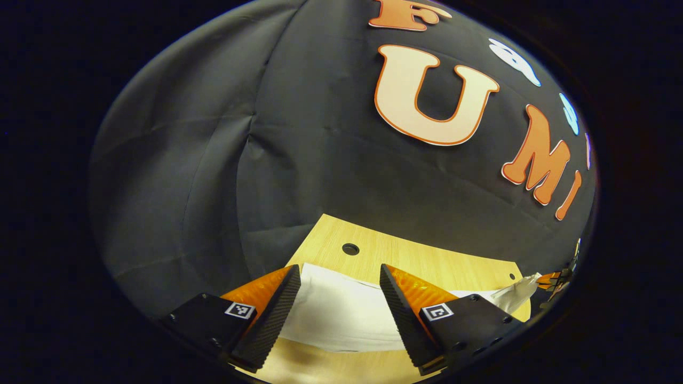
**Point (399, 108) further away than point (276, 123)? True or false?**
False.

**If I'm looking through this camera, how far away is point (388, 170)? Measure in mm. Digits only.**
424

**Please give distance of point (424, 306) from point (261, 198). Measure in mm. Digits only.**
589

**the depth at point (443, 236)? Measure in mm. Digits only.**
476

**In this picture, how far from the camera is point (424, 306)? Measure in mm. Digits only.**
70

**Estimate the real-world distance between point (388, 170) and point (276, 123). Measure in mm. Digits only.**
340

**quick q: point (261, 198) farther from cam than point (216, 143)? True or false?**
True.

